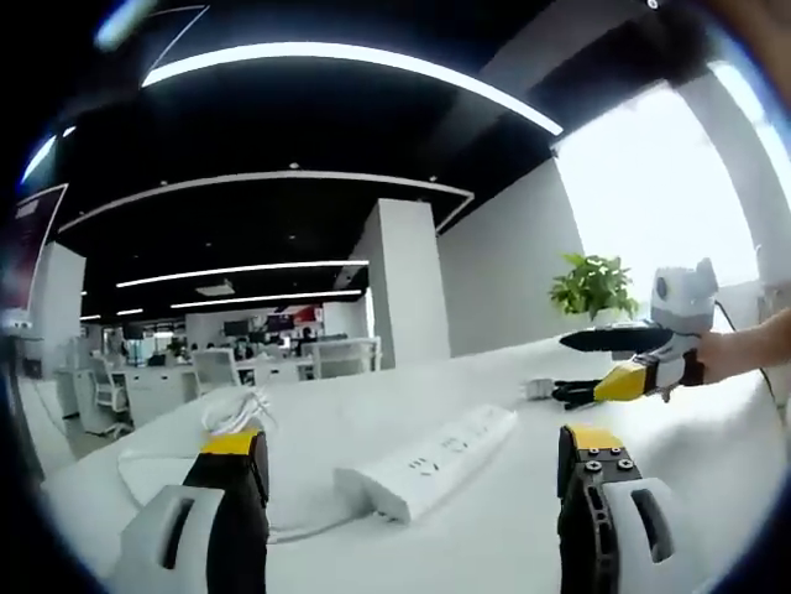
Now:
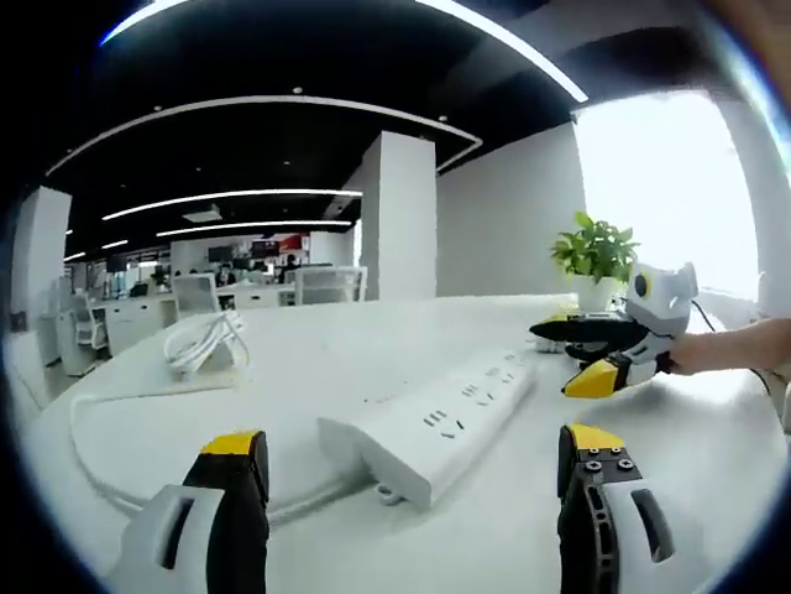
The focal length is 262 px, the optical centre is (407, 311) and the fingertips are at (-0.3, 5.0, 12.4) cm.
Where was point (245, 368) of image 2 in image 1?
[274, 434]
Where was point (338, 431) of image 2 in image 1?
[348, 474]
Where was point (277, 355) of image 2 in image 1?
[302, 424]
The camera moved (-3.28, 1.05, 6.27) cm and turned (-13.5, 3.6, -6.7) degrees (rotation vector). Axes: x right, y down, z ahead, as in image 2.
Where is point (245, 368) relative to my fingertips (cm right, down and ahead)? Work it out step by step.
Same point in image 1: (274, 434)
Lens distortion: too large to triangulate
Depth by eye: about 25.9 cm
Right of the camera: about -19.0 cm
Down from the camera: about 6.6 cm
Offset = (right, down, depth) - fingertips = (-19.0, 6.6, 25.9) - (-0.3, 5.0, 12.4) = (-18.7, 1.6, 13.5) cm
Between the fingers? no
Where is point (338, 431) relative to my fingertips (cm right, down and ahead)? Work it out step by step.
Same point in image 1: (348, 474)
Lens distortion: too large to triangulate
Depth by eye: about 14.1 cm
Right of the camera: about -4.2 cm
Down from the camera: about 7.1 cm
Offset = (right, down, depth) - fingertips = (-4.2, 7.1, 14.1) - (-0.3, 5.0, 12.4) = (-3.9, 2.1, 1.7) cm
Between the fingers? no
